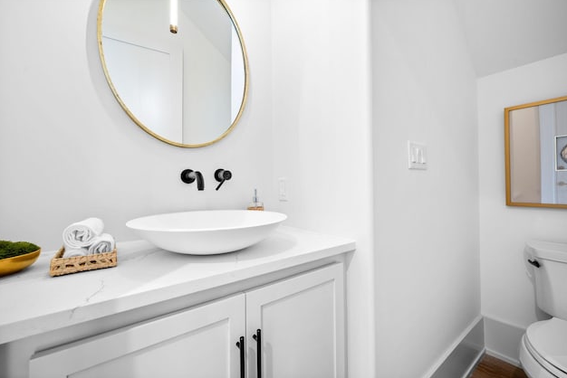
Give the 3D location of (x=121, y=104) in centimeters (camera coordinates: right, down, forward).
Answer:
(-60, -31, 93)

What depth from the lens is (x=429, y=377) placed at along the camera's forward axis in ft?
3.67

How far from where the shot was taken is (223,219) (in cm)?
103

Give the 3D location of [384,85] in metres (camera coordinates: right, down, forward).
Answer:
(0.39, -0.40, 0.96)

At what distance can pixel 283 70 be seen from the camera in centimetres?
129

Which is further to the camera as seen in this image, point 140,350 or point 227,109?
point 227,109

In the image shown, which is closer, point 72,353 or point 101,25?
point 72,353

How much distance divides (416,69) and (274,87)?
69cm

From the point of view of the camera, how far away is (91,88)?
88 centimetres

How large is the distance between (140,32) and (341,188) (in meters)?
1.01

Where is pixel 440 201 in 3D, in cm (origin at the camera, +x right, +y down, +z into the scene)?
(80, 6, 126)

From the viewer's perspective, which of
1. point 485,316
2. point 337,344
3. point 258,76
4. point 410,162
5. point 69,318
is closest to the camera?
point 69,318

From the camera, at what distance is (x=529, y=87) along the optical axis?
56.3 inches

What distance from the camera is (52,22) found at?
82 cm

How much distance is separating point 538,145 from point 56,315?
209 cm

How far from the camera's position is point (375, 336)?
89 centimetres

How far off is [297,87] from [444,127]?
31.8 inches

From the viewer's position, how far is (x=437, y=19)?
1.26 meters

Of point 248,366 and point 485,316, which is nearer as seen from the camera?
point 248,366

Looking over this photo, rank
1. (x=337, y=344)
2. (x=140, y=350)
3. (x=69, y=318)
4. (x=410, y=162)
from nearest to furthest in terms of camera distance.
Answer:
1. (x=69, y=318)
2. (x=140, y=350)
3. (x=337, y=344)
4. (x=410, y=162)

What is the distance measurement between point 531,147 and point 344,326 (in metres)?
1.46

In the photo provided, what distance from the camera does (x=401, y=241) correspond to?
103cm

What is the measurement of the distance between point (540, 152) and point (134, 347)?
1.99 meters
